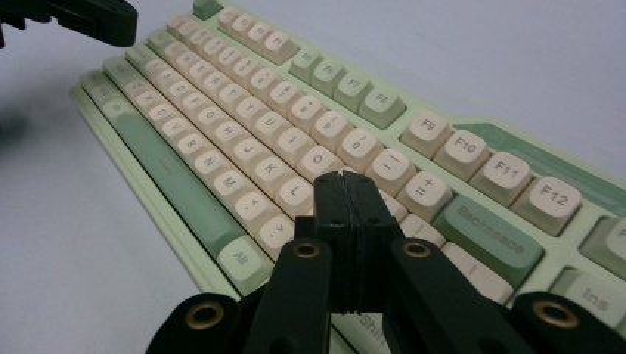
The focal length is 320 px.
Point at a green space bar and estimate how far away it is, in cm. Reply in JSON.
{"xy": [211, 223], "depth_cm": 14.6}
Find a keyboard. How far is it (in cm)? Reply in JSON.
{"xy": [226, 109], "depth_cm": 19.1}
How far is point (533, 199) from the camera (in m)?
0.122
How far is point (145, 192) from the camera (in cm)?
16.8
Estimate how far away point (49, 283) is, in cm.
17.0
